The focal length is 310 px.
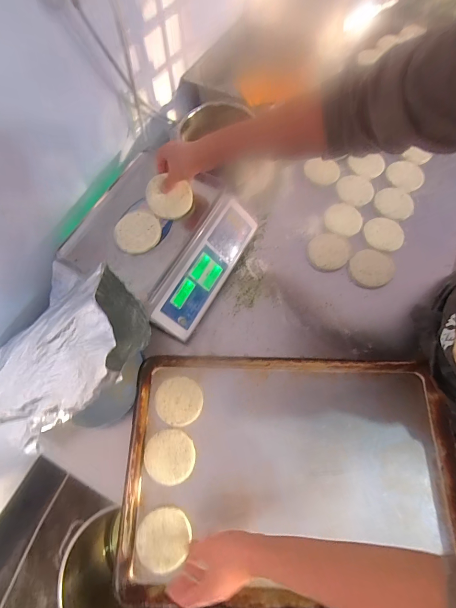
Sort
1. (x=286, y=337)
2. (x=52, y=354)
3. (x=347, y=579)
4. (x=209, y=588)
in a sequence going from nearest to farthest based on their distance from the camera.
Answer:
1. (x=347, y=579)
2. (x=209, y=588)
3. (x=52, y=354)
4. (x=286, y=337)

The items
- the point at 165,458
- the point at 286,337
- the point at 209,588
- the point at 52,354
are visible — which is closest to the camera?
the point at 209,588

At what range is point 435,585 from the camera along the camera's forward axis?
338 mm

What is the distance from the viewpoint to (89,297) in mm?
522

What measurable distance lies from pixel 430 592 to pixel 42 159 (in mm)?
904

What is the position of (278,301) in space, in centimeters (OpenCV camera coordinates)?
(11.6, -0.5, 71.8)

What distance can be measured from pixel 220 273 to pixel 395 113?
42.4cm

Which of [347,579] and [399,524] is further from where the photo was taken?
[399,524]

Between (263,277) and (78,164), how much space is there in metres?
0.486

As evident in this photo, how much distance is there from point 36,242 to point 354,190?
78.2 cm

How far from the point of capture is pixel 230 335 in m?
0.687

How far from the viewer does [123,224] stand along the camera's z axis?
0.653 metres

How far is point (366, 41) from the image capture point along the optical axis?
1.076m

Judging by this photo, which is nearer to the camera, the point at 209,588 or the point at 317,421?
the point at 209,588

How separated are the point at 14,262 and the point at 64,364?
300mm

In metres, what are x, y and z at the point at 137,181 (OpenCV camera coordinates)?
(-0.206, -0.278, 0.704)

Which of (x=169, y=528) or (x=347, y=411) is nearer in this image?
(x=169, y=528)

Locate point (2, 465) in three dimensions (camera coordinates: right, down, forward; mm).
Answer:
(-621, 443, 853)

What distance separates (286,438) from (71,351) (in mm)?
445

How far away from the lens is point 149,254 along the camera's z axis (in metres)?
0.643

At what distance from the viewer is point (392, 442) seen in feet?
2.009

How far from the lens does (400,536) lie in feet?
1.837

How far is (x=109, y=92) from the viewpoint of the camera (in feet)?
2.133
